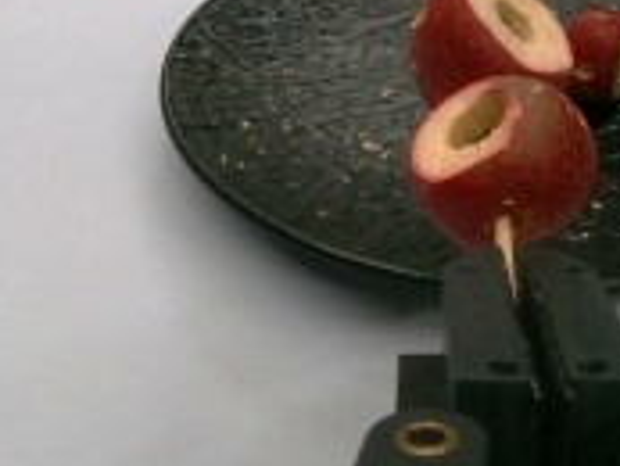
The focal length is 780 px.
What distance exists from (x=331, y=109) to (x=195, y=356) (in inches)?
3.80

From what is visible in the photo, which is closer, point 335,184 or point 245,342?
point 245,342

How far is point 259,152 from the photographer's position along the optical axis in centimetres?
22.6

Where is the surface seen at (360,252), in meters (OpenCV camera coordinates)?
(0.013, 0.005, 0.188)

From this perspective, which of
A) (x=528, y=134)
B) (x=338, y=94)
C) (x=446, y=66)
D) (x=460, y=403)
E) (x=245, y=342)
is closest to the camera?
(x=460, y=403)

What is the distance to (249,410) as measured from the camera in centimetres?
18.3

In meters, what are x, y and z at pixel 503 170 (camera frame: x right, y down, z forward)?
(0.034, -0.011, 0.134)

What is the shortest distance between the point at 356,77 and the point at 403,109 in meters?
0.024

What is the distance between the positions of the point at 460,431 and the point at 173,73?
197 millimetres

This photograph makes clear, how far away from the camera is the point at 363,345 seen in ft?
0.639

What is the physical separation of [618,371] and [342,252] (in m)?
0.115

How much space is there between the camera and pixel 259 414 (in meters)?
0.182

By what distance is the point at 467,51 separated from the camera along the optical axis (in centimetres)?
17.1

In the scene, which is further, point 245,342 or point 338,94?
point 338,94

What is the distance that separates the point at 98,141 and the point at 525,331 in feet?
0.651

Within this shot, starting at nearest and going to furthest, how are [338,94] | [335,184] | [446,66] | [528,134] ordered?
[528,134], [446,66], [335,184], [338,94]

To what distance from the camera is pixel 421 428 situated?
0.072 metres

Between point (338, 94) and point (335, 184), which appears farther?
point (338, 94)

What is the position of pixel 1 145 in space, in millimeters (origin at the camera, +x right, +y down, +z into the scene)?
(-95, -27, 264)

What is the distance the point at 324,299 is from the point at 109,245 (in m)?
0.064

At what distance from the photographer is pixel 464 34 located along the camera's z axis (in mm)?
172

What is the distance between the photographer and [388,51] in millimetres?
280

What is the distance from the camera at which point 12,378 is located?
0.638ft
